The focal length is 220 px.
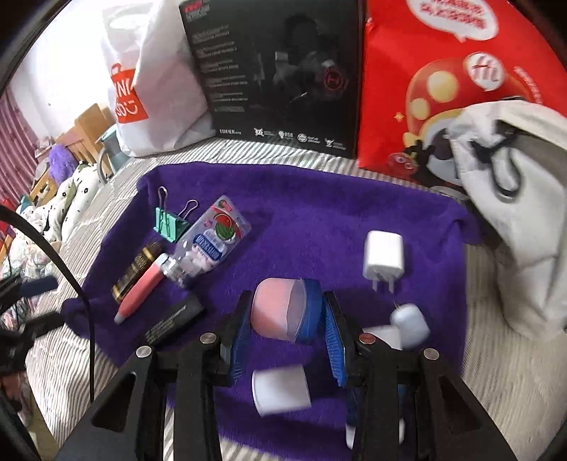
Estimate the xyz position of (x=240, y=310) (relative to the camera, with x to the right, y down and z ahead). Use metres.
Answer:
(-0.023, 0.033, 0.099)

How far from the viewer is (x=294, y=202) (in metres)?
0.202

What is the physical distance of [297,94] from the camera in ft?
0.659

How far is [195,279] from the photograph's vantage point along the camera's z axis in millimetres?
170

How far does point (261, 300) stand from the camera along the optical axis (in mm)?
105

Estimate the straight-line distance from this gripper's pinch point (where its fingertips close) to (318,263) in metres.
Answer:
0.053

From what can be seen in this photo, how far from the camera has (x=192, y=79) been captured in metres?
0.218

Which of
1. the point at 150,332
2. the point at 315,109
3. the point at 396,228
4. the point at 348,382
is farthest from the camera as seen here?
the point at 315,109

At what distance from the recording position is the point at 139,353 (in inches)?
2.44

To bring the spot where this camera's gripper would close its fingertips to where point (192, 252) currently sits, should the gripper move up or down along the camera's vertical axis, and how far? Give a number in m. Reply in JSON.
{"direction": "up", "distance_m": 0.028}

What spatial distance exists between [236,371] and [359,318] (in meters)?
0.103

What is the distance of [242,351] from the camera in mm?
83

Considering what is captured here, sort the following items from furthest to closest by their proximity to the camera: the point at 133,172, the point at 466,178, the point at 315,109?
the point at 133,172
the point at 315,109
the point at 466,178

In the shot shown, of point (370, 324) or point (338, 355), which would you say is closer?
point (338, 355)

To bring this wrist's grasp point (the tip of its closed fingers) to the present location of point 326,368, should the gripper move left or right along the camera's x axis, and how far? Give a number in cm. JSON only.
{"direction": "right", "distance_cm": 2.5}

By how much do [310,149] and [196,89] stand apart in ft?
0.618

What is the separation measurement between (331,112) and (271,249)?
161 millimetres

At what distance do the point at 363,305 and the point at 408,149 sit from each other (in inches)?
6.06

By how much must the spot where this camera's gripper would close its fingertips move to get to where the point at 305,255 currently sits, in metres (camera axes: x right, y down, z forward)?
(0.013, -0.025, 0.050)

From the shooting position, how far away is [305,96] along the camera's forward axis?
0.199 metres

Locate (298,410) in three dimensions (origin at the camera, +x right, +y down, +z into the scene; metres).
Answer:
(0.007, 0.115, 0.115)

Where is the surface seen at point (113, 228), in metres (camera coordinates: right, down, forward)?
(-0.196, -0.014, 0.187)

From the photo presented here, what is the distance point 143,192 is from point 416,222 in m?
0.293

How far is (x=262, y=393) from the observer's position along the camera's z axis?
0.337 feet

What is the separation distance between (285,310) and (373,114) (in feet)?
0.636

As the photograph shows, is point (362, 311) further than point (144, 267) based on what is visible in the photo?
No

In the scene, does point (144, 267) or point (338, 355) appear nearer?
point (338, 355)
